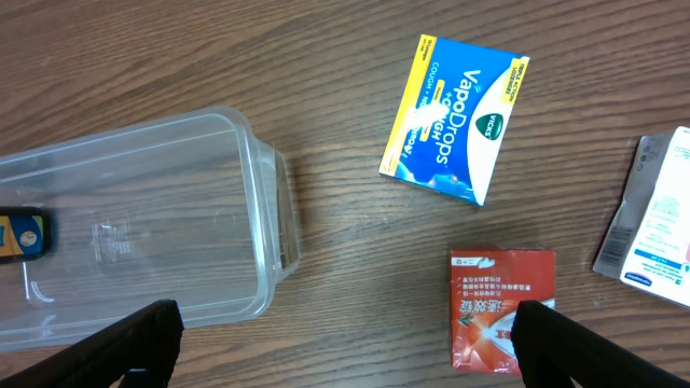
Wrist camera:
Camera stays still; the blue lozenge box near (466, 75) moves. Right or left to be horizontally centred? left
So the gripper opens to 6 cm. Is the blue lozenge box near (466, 75) too wide for it? yes
To reach the container near (162, 192), does the blue lozenge box near (466, 75) need to go left or right, judging by the image? left
The red box near (499, 276) doesn't move. Which way, right or left, does the container near (162, 192) need to travel in the image to reach it? right
Should the red box near (499, 276) go down or up in the frame in order to reach the blue lozenge box near (466, 75)? up
